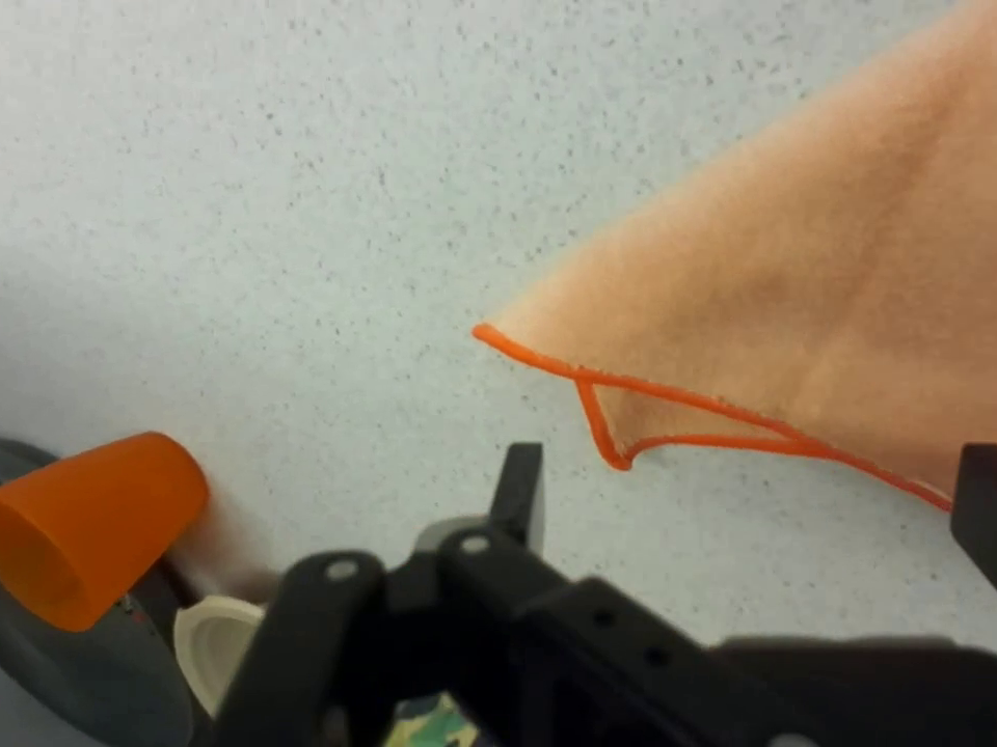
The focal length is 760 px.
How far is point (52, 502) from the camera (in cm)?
33.8
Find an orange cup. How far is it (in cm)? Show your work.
Position in the image: (85, 528)
Edge pixels: (45, 467), (146, 572)
Size in the image = sqrt((146 - 45)**2 + (572 - 467)**2) = 146 px
True size ~ 6.7 cm
Distance from the camera = focal length * true size / size in the image = 760 * 6.7 / 146 = 34.9 cm
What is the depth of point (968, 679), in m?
0.090
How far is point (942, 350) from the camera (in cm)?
20.7
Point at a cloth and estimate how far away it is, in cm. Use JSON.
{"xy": [864, 291], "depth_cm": 20.7}
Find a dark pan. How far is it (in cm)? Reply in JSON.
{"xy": [63, 675], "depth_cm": 53.3}
